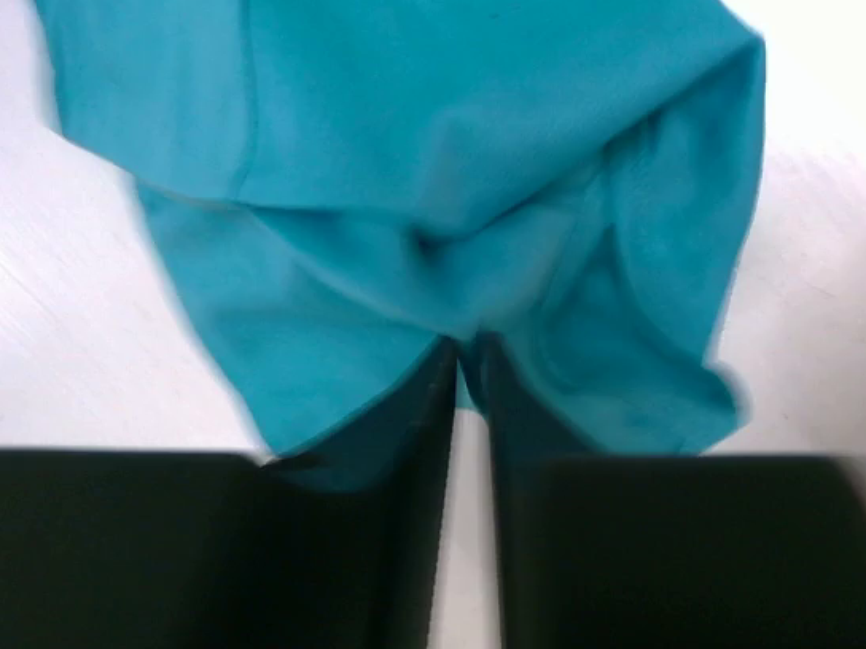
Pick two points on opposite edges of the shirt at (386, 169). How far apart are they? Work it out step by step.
Actual size ≈ 24.7 cm
Edge pixels: (124, 169), (758, 169)
Size in pixels = 758 - 124 = 634 px
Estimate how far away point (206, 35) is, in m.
0.234
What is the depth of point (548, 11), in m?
0.205
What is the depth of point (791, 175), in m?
0.213
